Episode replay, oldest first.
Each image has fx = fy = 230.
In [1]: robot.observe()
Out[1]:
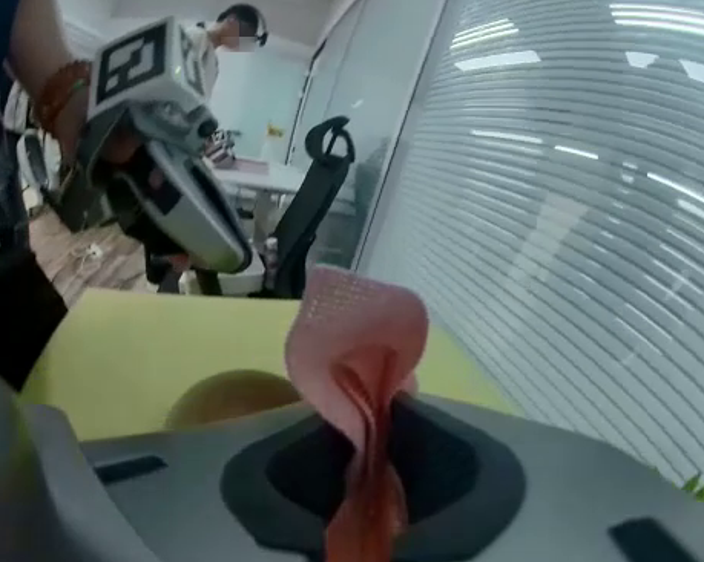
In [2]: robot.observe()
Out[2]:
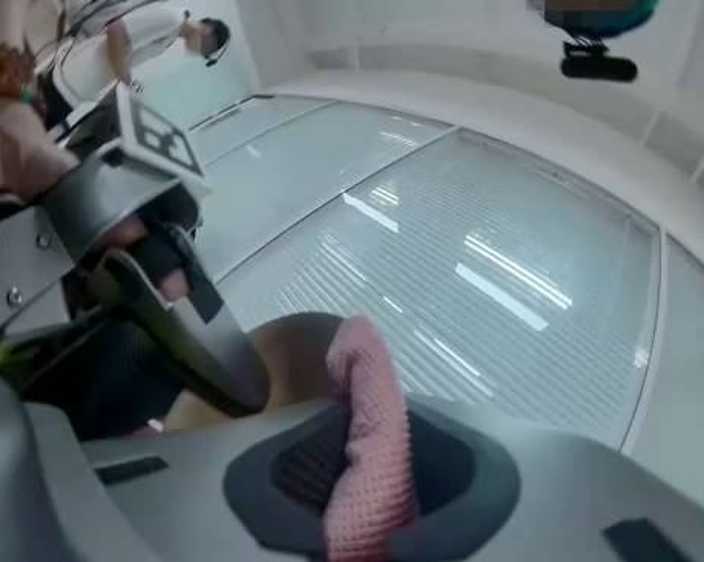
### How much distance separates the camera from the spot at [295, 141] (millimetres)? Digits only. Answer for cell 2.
1202

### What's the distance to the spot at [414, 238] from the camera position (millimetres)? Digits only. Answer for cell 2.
647

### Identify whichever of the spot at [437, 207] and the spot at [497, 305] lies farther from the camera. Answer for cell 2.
spot at [437, 207]

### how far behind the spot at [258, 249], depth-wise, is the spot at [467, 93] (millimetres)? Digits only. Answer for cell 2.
571

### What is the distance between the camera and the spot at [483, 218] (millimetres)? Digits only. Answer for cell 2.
643

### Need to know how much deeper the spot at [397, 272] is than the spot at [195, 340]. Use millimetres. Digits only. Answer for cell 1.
369

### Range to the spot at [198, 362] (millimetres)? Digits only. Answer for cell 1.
237

